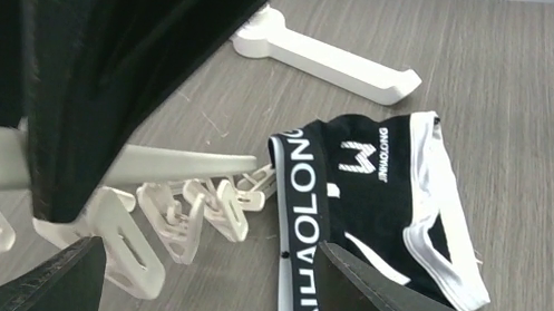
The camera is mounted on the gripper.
how far is the small white clip at (x=176, y=225) off the gripper centerline, left or right (centimetres)?
left: 1.7 cm
Along the approach direction, how far must the gripper still advance to reach the small white clip at (x=176, y=225)?
(A) 13.6 cm
(B) 7.2 cm
(C) 25.6 cm
(D) 3.8 cm
(B) 7.2 cm
